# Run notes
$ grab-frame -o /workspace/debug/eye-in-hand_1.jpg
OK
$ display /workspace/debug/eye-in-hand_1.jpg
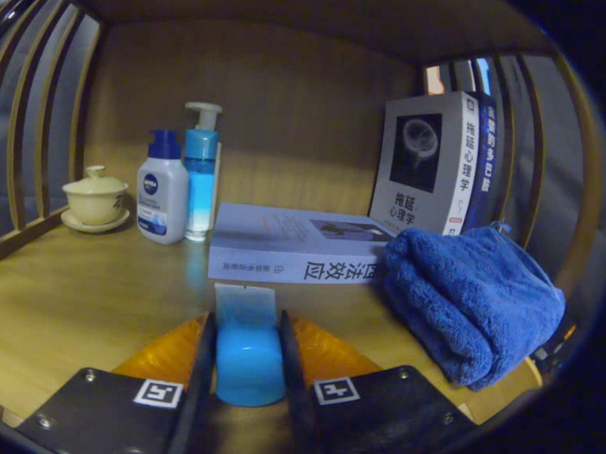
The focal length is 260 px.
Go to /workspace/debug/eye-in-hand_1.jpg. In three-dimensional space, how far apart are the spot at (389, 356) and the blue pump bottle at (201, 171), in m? 0.269 meters
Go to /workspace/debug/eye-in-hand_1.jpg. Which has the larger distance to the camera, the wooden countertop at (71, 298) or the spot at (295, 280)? the spot at (295, 280)
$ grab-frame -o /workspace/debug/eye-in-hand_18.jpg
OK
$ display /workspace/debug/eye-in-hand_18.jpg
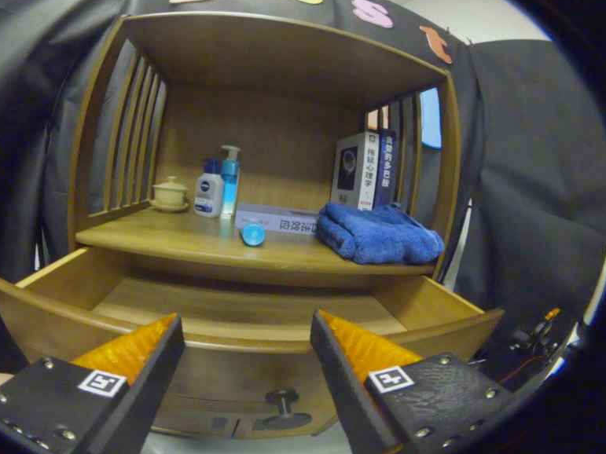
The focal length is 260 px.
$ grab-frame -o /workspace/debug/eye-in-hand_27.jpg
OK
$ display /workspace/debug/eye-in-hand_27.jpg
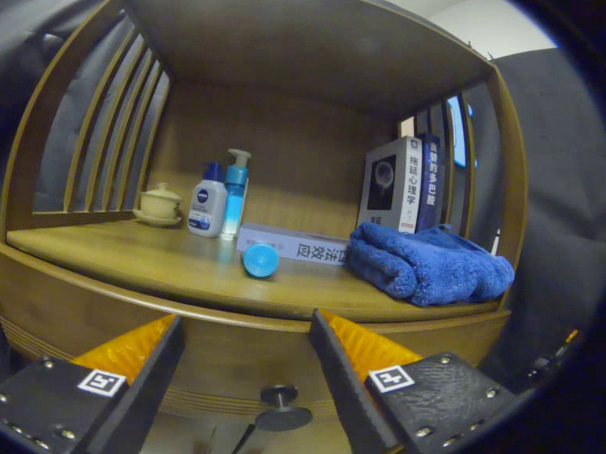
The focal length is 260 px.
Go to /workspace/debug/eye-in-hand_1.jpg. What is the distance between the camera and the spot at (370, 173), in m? 0.403 meters
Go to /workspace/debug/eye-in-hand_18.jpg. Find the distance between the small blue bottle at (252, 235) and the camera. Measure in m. 0.355 meters
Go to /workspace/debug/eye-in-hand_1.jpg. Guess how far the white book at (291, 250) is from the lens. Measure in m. 0.225 meters
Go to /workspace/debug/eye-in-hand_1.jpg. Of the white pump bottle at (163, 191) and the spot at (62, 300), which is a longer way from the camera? the white pump bottle at (163, 191)
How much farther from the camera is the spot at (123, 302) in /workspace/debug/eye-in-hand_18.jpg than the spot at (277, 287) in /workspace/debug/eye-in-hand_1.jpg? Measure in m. 0.094 meters
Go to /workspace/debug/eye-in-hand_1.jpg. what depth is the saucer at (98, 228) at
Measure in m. 0.224 meters
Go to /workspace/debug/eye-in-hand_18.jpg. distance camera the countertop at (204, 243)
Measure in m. 0.337 meters
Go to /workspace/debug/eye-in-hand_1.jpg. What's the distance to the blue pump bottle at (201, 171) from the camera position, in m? 0.262 meters
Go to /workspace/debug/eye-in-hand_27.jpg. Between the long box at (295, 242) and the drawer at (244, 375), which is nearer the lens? the drawer
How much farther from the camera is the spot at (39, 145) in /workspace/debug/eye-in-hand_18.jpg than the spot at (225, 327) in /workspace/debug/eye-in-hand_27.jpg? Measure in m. 0.292 meters
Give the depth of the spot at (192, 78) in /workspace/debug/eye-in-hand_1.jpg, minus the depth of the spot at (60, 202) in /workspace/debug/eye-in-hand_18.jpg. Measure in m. -0.234 meters
